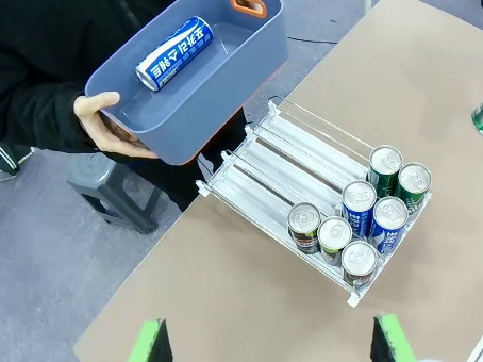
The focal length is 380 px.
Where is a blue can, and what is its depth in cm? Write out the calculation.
Position in the image: (359, 197)
Edge pixels: (341, 204), (371, 211)
Size in the image = sqrt((371 - 341)**2 + (211 - 204)**2) = 31 px
True size ~ 4.5 cm
Depth = focal length * true size / size in the image = 380 * 4.5 / 31 = 55.2 cm
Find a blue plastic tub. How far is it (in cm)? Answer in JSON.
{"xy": [175, 119], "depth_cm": 47.2}
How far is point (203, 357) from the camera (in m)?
0.640
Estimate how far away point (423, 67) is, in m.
0.793
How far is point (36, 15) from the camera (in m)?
0.478
